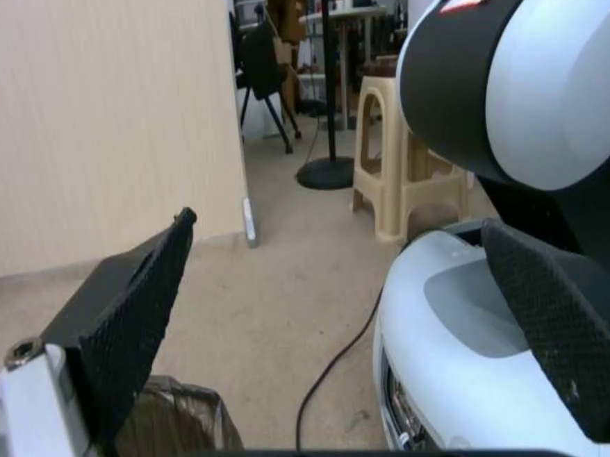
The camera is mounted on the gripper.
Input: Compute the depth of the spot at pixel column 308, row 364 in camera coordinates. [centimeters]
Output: 73.5 cm
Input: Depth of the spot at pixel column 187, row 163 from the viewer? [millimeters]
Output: 1221 mm
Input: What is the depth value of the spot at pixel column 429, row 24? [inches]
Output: 14.5 in
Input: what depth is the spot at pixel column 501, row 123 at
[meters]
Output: 0.271 m
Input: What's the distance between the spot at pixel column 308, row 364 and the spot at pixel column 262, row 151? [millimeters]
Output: 1854 mm
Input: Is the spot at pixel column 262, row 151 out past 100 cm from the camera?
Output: yes
